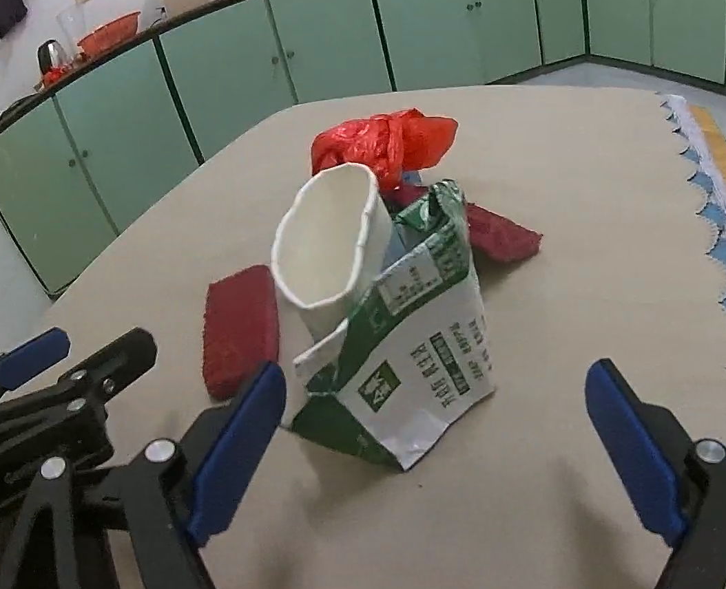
Okay, the spot at (305,13) versus the spot at (401,96): which one's closer to the camera?
Answer: The spot at (401,96).
Estimate the camera's range to the spot at (516,569). No need to be exact. Say it as you would aloud.
Answer: Eleven centimetres.
What's the range from the camera to the spot at (499,414)? No need to be exact. Say it as you would aloud.
Answer: Fifteen centimetres.
